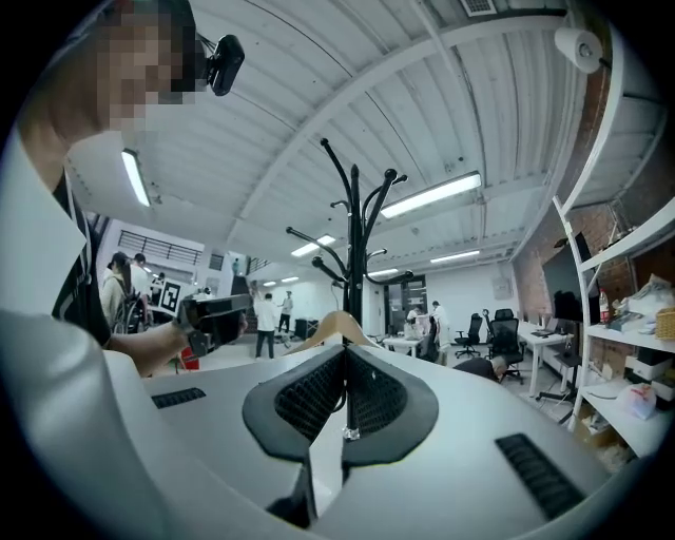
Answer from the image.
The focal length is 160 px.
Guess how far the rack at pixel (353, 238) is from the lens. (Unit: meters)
0.39 meters, roughly.

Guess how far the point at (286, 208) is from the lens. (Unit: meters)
2.51 meters, roughly.

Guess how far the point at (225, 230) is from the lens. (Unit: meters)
3.18 meters, roughly.

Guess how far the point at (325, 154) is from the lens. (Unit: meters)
1.54 meters, roughly.

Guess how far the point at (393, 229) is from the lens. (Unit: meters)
2.71 meters, roughly.

